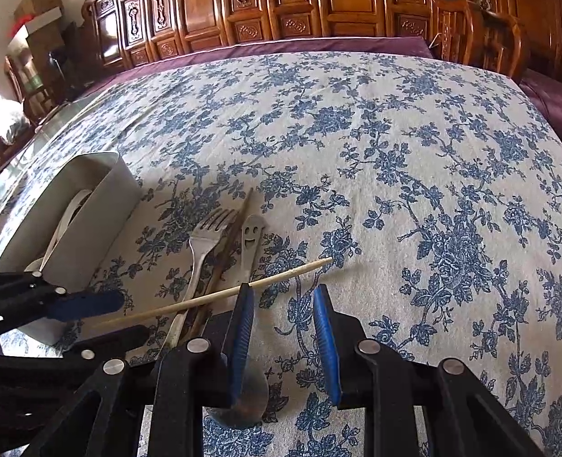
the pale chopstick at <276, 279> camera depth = 19 centimetres
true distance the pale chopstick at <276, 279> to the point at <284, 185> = 10 centimetres
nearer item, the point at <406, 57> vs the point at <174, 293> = the point at <174, 293>
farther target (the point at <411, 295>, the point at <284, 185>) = the point at <284, 185>
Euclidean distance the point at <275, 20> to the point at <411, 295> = 123 centimetres
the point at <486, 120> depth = 28 centimetres
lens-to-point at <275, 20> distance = 96 centimetres
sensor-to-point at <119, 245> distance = 24 centimetres
